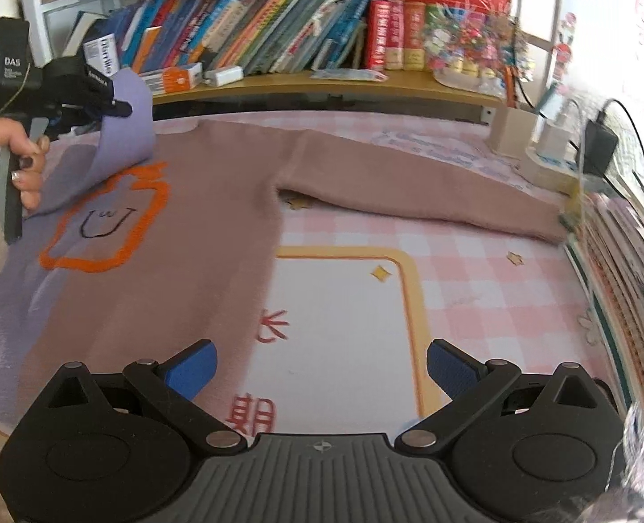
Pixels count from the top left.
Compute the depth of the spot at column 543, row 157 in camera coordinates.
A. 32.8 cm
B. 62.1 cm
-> A.
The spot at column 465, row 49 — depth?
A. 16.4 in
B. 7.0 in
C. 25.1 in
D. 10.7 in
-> A.
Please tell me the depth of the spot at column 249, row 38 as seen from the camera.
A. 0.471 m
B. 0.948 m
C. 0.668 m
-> A.
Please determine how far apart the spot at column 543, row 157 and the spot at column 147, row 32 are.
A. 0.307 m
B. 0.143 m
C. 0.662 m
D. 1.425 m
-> C.
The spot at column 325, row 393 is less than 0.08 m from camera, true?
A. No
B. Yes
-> A.
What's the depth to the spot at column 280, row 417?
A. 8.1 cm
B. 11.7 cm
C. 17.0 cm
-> C.
